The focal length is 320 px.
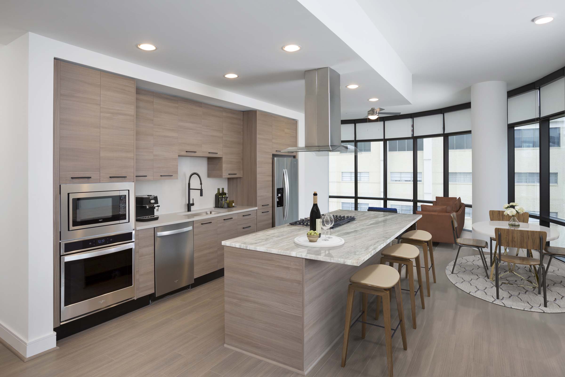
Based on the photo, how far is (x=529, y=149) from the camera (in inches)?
215

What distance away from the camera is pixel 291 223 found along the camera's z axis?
11.4 feet

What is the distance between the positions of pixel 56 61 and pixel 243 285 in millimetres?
2506

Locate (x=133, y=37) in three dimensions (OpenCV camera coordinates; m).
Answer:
(-1.26, -1.28, 2.70)

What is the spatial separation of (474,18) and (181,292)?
14.4 feet

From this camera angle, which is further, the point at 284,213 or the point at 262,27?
the point at 284,213

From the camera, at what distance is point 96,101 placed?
9.98 feet

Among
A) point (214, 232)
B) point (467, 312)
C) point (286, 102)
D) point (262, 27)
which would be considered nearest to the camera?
point (262, 27)

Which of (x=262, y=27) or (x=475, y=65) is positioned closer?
(x=262, y=27)

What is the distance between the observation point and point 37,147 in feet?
8.56

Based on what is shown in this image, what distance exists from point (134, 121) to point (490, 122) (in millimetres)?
5419

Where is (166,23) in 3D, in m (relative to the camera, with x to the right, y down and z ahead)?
(-0.89, -1.26, 2.44)

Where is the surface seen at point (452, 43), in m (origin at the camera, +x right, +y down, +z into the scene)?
(1.98, -1.68, 3.71)

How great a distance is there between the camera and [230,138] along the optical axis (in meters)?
5.05

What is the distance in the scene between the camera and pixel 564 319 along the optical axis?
10.1ft

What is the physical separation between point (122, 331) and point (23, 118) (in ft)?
6.69

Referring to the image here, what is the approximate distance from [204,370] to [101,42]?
2.85m

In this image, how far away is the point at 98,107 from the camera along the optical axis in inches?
120

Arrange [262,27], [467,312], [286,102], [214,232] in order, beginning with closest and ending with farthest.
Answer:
[262,27] → [467,312] → [214,232] → [286,102]

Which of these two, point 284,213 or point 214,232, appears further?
point 284,213

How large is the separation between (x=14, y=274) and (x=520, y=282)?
5.52 metres

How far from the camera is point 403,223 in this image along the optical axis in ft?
11.8

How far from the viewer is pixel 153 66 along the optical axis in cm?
348
